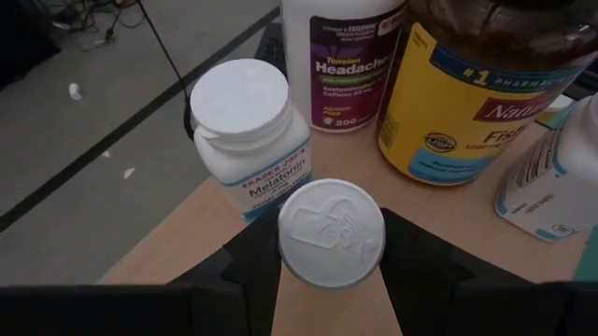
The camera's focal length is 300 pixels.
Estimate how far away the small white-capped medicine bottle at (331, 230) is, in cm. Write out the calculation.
Actual span ~ 3.2 cm
Endpoints: (331, 178), (331, 287)
Apparent span = 287 - 178 = 109 px
Distance from the camera = focal length * actual span / apparent span = 300 * 3.2 / 109 = 8.8 cm
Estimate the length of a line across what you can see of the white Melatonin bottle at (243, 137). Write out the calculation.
Actual span ~ 4.4 cm
Endpoints: (202, 159), (297, 111)
Apparent span = sqrt((297 - 202)**2 + (159 - 111)**2) = 106 px
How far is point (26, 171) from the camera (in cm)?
127.7
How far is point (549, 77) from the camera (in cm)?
10.4
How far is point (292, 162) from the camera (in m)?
0.14
